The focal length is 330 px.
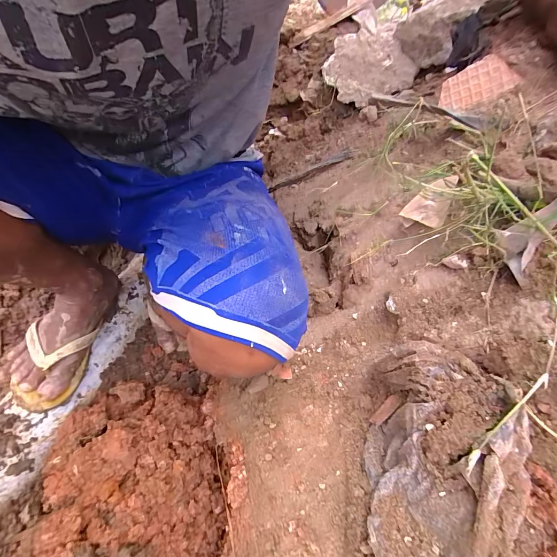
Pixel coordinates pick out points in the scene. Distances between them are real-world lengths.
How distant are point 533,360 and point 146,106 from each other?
355 millimetres

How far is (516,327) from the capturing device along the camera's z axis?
255 mm

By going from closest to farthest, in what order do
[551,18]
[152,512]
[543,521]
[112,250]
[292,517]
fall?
[543,521], [292,517], [551,18], [152,512], [112,250]

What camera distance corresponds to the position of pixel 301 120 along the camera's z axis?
0.590 metres

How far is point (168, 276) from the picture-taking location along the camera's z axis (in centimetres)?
28.8

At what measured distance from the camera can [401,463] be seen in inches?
9.72

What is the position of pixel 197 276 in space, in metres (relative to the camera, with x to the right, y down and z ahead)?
(-0.064, -0.001, 0.259)

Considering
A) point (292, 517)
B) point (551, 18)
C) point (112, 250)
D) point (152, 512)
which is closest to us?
point (292, 517)

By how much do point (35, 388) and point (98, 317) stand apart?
0.128 m

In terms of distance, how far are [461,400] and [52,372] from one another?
0.515 metres

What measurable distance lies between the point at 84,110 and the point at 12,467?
458 millimetres

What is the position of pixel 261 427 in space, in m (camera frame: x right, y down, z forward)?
(-0.018, 0.152, 0.332)

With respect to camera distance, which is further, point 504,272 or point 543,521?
point 504,272

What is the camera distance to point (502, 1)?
39.5 cm

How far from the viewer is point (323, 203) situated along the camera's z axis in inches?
17.74

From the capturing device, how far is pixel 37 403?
1.507 ft

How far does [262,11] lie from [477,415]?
32.7cm

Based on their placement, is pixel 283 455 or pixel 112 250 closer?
pixel 283 455

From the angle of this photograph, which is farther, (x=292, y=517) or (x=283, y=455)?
(x=283, y=455)

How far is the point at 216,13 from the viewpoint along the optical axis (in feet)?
0.718

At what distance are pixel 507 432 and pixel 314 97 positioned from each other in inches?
21.11

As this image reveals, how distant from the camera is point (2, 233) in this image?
31.7 centimetres

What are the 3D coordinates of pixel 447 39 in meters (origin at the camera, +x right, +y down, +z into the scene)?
(0.235, -0.333, 0.455)
